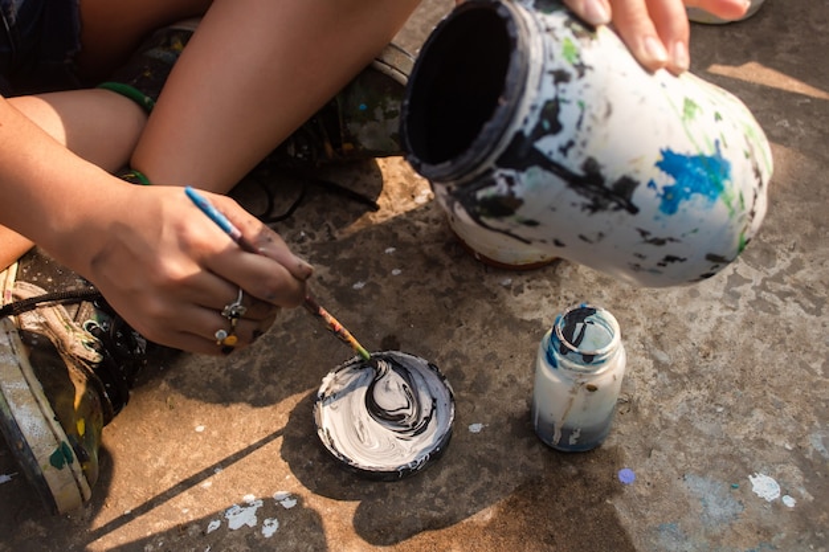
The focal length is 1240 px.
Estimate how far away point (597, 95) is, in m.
0.58
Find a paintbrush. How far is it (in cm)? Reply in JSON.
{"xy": [254, 249], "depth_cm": 69.1}
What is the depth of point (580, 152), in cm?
58.4
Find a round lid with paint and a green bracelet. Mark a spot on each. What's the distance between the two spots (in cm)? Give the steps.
Round lid with paint: at (386, 414), depth: about 83.3 cm
Green bracelet: at (130, 94), depth: about 89.6 cm
Gap in the image plane: about 29.3 cm
Depth gap = 89.6 - 83.3 = 6.3 cm
Distance = sqrt(gap in the image plane^2 + depth gap^2) = sqrt(29.3^2 + 6.3^2) = 30.0 cm
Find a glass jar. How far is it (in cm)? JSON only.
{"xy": [578, 379], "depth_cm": 77.2}
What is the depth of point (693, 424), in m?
0.83
